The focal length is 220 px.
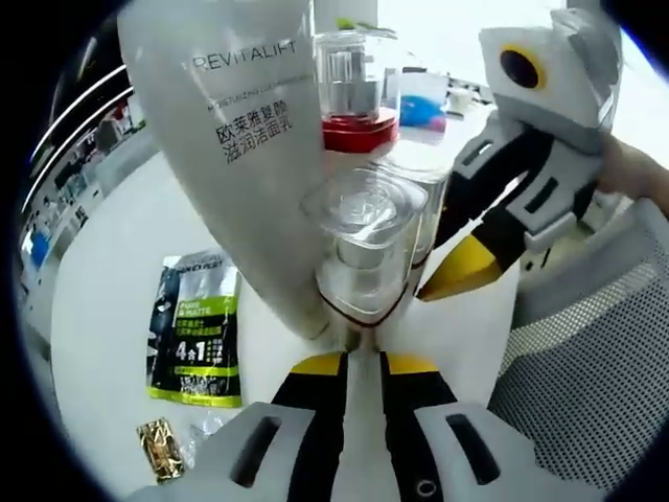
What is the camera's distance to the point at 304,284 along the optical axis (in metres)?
0.084

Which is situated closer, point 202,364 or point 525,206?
point 525,206

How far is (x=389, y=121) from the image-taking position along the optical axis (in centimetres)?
8.0

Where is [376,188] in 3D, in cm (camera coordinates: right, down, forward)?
(0.6, -1.9, 6.1)

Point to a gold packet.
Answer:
(159, 445)

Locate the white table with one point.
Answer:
(105, 272)

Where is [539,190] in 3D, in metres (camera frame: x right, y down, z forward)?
(0.091, -0.033, 0.078)

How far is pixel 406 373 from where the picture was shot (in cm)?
8.1

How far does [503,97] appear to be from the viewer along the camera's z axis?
84 millimetres

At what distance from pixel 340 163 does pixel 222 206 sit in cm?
4.7

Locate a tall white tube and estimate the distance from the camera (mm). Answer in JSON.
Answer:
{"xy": [240, 136], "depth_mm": 38}

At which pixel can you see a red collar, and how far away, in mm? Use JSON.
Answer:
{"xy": [358, 135], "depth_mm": 74}

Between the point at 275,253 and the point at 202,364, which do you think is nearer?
the point at 275,253

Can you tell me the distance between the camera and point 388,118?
79mm

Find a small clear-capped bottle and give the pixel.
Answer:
(363,251)

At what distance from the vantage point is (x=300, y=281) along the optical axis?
82mm

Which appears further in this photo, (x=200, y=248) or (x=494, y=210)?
(x=200, y=248)

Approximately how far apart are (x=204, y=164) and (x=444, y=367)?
16.6 cm

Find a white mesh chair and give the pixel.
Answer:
[585, 366]

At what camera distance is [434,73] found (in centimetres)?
36.0

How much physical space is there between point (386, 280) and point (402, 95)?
20.68 inches

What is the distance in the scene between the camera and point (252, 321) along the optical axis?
15.6cm

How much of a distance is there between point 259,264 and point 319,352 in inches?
3.99
